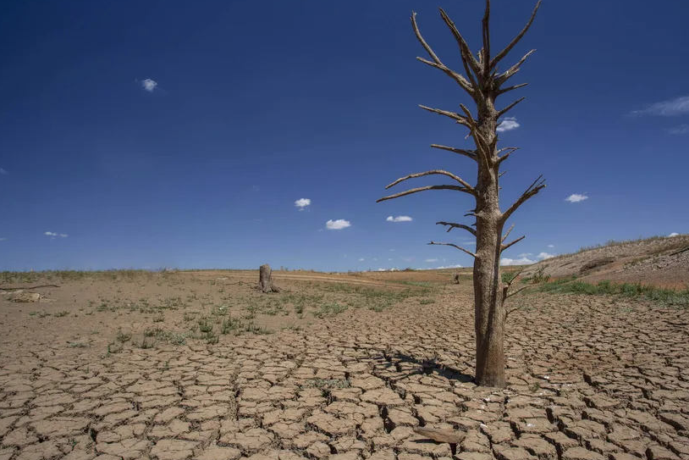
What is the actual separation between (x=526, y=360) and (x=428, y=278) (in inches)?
833

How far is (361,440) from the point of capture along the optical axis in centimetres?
310

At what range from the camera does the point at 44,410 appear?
3.81 m

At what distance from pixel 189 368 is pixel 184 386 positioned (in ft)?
2.10

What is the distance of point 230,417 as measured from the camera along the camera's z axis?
141 inches

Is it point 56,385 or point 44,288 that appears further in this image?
point 44,288

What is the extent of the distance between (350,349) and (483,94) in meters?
4.00

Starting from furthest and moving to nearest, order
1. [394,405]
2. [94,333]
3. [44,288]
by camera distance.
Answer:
[44,288] → [94,333] → [394,405]

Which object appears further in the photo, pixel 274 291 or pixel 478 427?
pixel 274 291

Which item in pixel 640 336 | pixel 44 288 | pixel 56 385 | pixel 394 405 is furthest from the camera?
pixel 44 288

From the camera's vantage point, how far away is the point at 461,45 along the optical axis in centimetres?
399

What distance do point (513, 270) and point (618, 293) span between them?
23.2 meters

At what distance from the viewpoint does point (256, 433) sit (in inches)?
129

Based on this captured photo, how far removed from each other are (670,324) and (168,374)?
759 cm

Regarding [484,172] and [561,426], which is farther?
[484,172]

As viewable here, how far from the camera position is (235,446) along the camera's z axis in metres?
3.09

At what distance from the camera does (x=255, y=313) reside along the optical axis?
927 centimetres

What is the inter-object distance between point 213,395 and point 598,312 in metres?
7.80

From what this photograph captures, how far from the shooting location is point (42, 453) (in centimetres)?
309

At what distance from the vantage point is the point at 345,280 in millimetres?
20347

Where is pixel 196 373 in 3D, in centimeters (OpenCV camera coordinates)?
(-174, 170, 480)

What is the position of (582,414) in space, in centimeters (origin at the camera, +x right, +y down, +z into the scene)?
(213, 164, 336)

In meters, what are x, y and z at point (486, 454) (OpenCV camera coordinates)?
(1.05, 1.64, 2.83)
